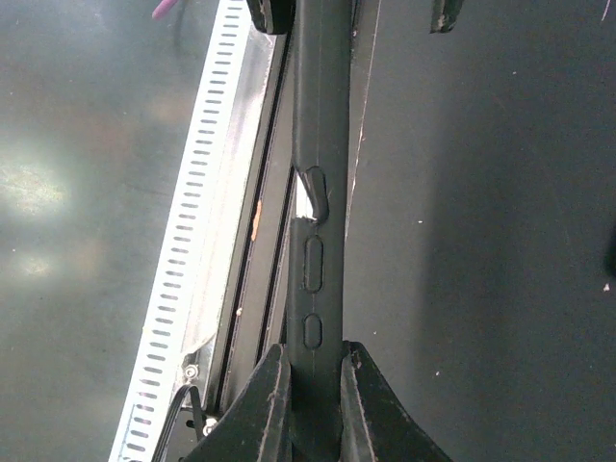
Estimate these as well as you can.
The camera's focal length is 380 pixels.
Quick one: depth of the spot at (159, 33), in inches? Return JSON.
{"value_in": 16.0}

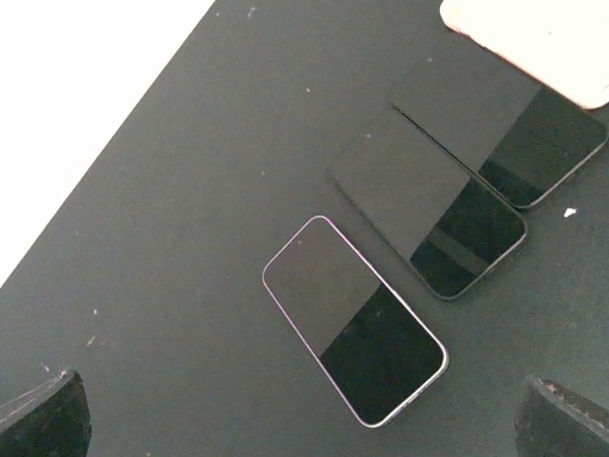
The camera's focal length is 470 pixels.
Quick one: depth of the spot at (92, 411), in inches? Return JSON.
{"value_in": 16.8}

